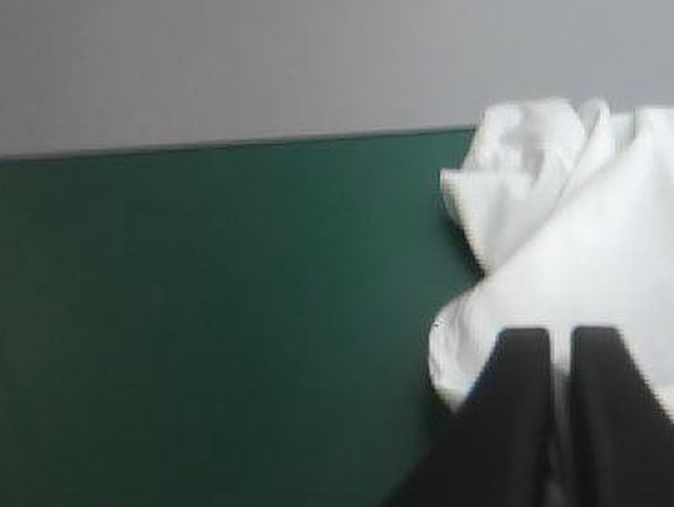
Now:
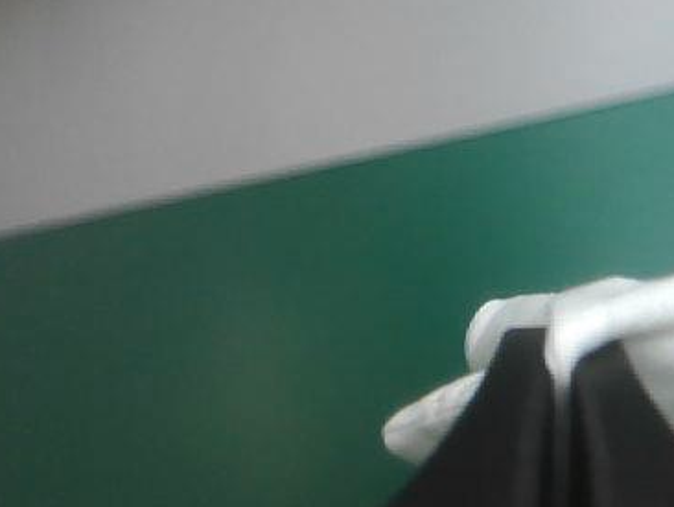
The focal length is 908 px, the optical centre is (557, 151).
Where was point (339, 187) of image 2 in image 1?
[237, 173]
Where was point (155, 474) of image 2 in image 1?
[10, 473]
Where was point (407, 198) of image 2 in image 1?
[314, 195]
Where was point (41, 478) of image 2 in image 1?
out of view
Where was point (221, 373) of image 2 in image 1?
[93, 365]
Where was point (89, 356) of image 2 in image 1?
out of view
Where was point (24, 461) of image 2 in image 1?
out of view
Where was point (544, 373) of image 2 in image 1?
on the gripper
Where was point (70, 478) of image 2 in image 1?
out of view
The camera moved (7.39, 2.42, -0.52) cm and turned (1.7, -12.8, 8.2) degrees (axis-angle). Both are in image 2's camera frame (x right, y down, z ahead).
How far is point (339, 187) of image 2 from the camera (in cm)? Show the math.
In image 1: (237, 173)
Lens distortion: small
Without the rotation = (237, 173) rotated by (-1.7, 12.8, -8.2) degrees = (459, 227)
Disparity in x = 459 - 339 = 120 px
Pixels from centre = 459 - 557 = -98 px
Depth = (focal length * move right - pixels from centre * move ahead) / disparity = (908 * 7.39 - (-98) * (-0.52)) / 120 = (6710.12 - 50.96) / 120 = 6659.16 / 120 = 55.5 cm
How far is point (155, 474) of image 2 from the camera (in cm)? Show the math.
In image 1: (10, 473)
Lens distortion: too large to triangulate
Depth ~ 45.4 cm
